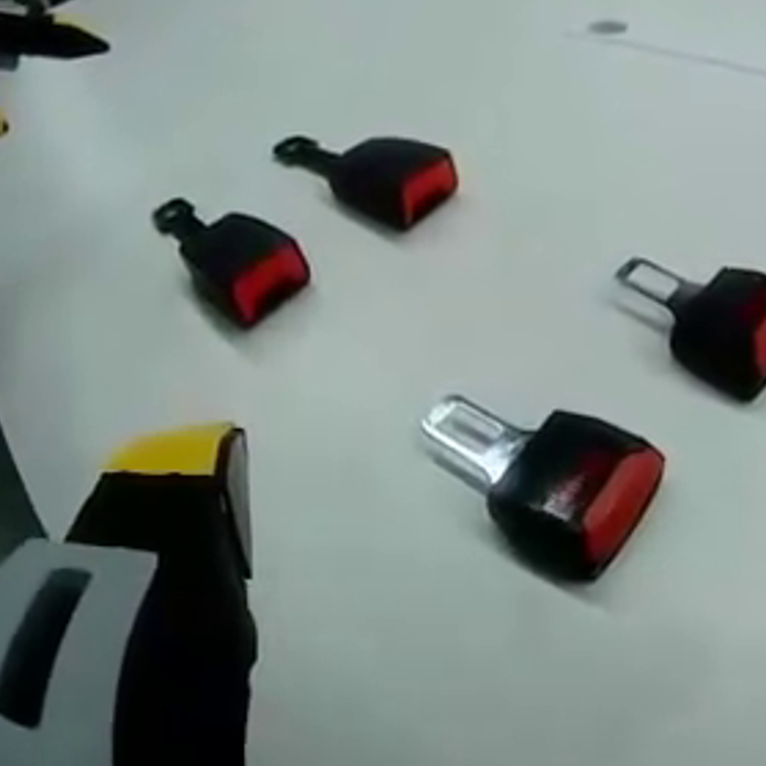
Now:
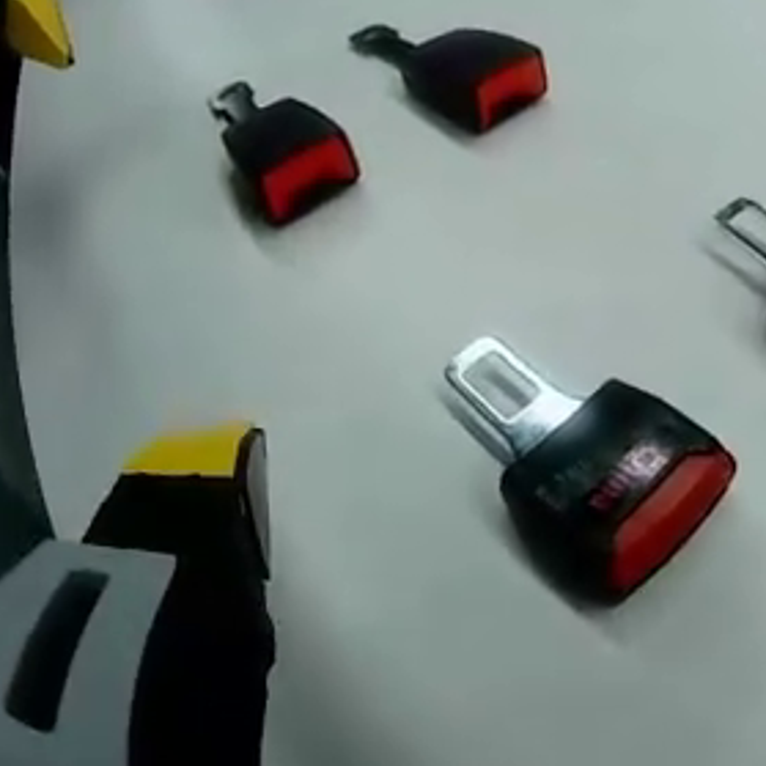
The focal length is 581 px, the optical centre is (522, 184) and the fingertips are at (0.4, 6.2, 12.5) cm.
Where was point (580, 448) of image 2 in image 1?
[544, 464]
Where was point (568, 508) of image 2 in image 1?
[542, 507]
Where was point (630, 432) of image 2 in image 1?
[581, 445]
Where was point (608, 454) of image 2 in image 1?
[567, 464]
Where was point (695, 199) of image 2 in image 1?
[595, 262]
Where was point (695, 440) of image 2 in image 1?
[631, 443]
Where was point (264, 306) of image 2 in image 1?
[251, 395]
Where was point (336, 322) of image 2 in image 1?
[317, 401]
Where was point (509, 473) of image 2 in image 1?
[492, 495]
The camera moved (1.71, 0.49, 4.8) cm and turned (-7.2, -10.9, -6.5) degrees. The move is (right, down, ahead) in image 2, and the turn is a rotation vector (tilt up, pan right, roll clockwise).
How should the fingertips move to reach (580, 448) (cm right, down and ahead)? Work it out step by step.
Same point in image 1: (544, 464)
Lens distortion: too large to triangulate
Estimated depth ≈ 13.6 cm
Right of the camera ≈ 1.5 cm
Down from the camera ≈ 6.7 cm
From the fingertips = (right, down, depth) − fingertips = (1.5, 6.7, 13.6) − (0.4, 6.2, 12.5) = (1.1, 0.5, 1.1) cm
Between the fingers? maybe
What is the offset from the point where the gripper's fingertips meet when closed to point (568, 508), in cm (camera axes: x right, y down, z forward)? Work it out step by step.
Same point in image 1: (542, 507)
Lens distortion: too large to triangulate
Estimated depth ≈ 12.5 cm
Right of the camera ≈ 1.1 cm
Down from the camera ≈ 7.9 cm
From the fingertips = (right, down, depth) − fingertips = (1.1, 7.9, 12.5) − (0.4, 6.2, 12.5) = (0.7, 1.7, 0.0) cm
Between the fingers? maybe
